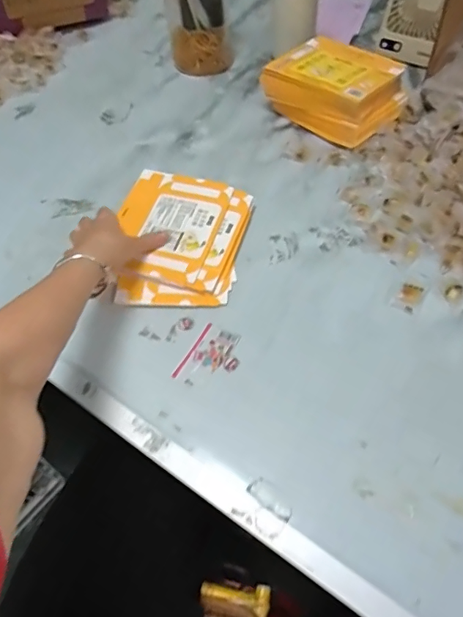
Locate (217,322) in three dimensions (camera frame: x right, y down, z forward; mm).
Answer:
(-16, 16, 554)

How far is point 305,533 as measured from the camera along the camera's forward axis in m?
0.42

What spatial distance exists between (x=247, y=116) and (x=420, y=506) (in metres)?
0.62

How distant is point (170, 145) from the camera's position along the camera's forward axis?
2.425 ft

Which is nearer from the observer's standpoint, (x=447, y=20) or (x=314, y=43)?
(x=447, y=20)

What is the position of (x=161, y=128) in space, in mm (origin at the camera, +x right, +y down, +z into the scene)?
(-114, -294, 762)

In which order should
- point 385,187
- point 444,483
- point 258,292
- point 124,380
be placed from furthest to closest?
point 385,187 > point 258,292 > point 124,380 > point 444,483

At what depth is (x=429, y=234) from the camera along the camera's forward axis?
0.58 meters

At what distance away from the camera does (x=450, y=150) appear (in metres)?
0.63

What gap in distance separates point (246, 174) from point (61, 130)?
334 millimetres

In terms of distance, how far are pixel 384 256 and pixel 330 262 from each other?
0.227ft

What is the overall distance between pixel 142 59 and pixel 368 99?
17.97 inches

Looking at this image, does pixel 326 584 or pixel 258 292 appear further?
pixel 258 292

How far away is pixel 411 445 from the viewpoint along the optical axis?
0.46 m

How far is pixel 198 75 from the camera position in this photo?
0.83m

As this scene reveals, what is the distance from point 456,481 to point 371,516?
90mm

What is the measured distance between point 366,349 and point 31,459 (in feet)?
1.17

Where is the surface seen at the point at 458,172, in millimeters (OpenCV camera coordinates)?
(300, -180, 618)

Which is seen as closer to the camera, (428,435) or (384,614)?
(384,614)

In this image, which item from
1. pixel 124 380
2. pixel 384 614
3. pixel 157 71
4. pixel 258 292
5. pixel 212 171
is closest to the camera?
pixel 384 614

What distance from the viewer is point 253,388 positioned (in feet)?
1.67

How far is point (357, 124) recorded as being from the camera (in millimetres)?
671

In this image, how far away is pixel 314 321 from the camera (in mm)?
547
